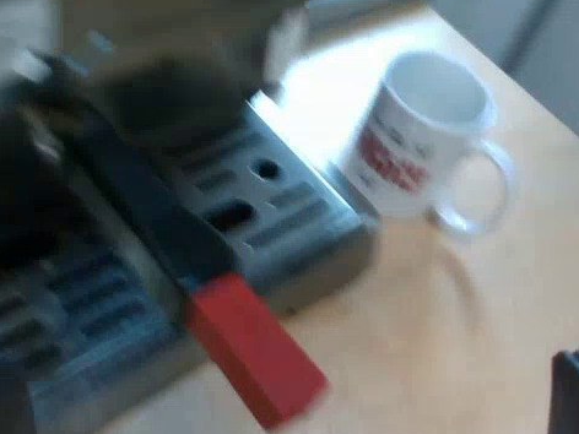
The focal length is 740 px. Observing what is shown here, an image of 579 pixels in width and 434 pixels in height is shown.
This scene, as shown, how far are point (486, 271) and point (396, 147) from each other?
0.400ft

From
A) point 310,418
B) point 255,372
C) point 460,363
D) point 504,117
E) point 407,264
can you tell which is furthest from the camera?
point 504,117

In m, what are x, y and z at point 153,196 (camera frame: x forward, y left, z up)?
(0.225, 0.041, 0.006)

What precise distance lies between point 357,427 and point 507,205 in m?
0.23

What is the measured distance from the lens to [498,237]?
1.773 ft

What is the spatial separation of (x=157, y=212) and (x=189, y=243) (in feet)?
0.04

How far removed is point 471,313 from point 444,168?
9.9cm

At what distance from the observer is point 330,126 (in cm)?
56.1

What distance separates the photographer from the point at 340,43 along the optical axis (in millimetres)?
629

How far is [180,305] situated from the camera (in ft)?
0.70

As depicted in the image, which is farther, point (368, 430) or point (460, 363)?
point (460, 363)

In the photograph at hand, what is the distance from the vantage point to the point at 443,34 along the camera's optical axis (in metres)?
0.68

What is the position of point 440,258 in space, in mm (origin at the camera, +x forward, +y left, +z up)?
(512, -104, -28)

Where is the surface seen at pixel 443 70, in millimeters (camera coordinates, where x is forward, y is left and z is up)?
(486, -99, 94)

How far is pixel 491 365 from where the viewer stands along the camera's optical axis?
466mm

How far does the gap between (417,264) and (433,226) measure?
0.04 meters

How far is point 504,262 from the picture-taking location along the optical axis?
1.723 feet

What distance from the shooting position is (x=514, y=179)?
0.58m

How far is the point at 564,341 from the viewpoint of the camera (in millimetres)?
497

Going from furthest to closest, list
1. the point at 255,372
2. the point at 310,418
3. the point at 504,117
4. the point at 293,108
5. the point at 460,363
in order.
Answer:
the point at 504,117 > the point at 293,108 > the point at 460,363 > the point at 310,418 > the point at 255,372

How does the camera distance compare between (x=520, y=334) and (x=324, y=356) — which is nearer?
(x=324, y=356)

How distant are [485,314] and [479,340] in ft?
0.07

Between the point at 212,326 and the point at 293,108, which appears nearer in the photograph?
the point at 212,326
